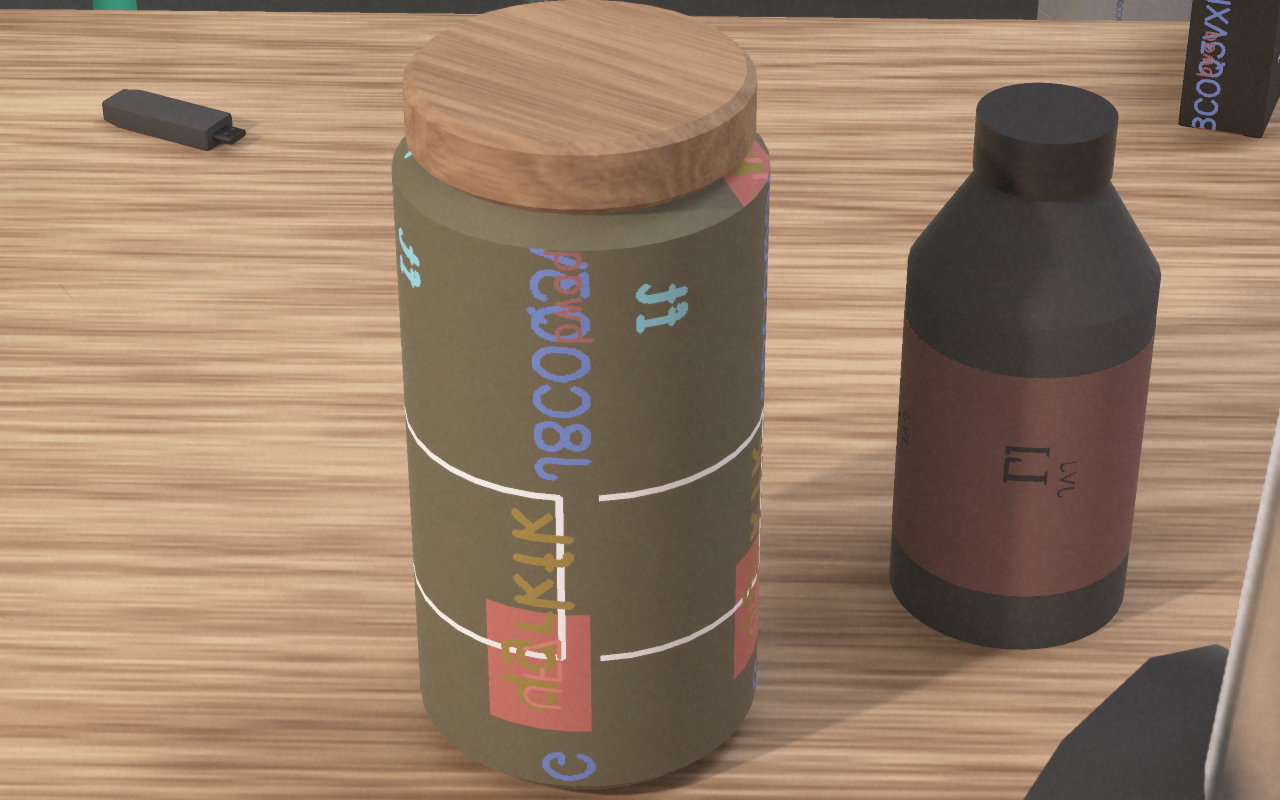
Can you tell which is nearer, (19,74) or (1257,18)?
(1257,18)

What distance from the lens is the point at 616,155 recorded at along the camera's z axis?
485 mm

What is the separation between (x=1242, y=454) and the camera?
2.220 feet

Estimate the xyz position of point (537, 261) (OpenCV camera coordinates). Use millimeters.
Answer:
(-19, -26, 493)

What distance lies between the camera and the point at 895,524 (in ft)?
2.03

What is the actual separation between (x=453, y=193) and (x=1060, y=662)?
193 mm

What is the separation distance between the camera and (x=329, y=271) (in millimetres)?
758

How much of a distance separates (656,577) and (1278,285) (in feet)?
0.94

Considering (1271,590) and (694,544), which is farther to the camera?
(694,544)

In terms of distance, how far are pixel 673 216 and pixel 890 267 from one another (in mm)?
272

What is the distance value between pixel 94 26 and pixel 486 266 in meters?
0.45

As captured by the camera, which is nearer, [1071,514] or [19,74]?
[1071,514]

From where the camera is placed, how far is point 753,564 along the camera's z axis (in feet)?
1.84

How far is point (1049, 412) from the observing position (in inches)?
22.59

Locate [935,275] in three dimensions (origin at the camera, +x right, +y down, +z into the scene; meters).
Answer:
(0.064, -0.027, 0.575)

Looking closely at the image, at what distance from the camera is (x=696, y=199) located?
49.9 centimetres

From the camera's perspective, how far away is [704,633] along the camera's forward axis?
21.60 inches
